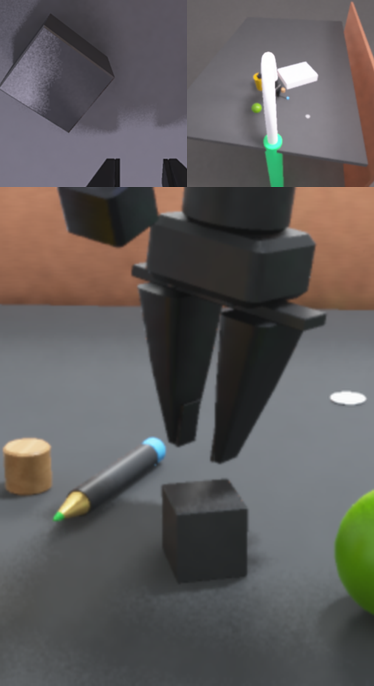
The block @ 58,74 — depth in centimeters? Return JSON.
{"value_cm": 12.7}

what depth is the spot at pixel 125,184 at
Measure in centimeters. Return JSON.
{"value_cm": 19.1}

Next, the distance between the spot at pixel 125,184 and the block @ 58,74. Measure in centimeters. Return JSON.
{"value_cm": 9.6}

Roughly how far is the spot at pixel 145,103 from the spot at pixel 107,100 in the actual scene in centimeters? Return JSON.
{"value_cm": 2.1}

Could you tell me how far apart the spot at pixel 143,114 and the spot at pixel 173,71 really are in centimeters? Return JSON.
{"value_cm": 2.9}

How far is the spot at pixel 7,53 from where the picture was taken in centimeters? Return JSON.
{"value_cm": 15.8}

